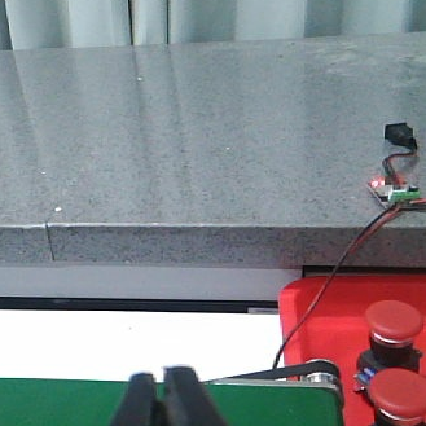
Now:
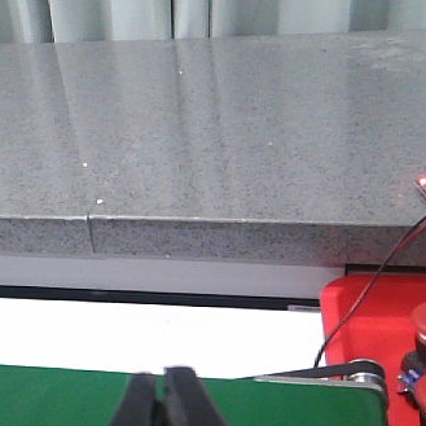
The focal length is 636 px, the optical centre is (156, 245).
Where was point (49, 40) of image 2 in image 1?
[7, 48]
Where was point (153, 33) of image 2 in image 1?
[112, 39]
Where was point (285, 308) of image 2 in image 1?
[245, 311]
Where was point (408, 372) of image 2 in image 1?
[363, 370]
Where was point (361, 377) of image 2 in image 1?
[318, 377]
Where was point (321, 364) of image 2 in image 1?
[280, 365]
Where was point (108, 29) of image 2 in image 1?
[66, 36]
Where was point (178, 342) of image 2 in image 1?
[142, 348]
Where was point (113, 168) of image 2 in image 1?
[72, 176]
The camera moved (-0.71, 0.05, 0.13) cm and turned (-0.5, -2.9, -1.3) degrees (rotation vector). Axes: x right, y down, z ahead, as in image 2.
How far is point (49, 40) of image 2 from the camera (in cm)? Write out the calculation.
In image 1: (7, 48)
Lens distortion: small
With the camera's turn undone = (7, 48) rotated by (0.5, 2.9, 1.3) degrees = (45, 41)
Shift in x = 45 - 49 = -4 px, too small to triangulate
Depth by eye ~ 114.3 cm
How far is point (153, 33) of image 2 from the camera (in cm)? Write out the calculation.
In image 1: (112, 39)
Lens distortion: small
With the camera's turn undone = (112, 39) rotated by (0.5, 2.9, 1.3) degrees = (149, 33)
Shift in x = 149 - 153 = -4 px, too small to triangulate
Depth by eye ~ 106.8 cm
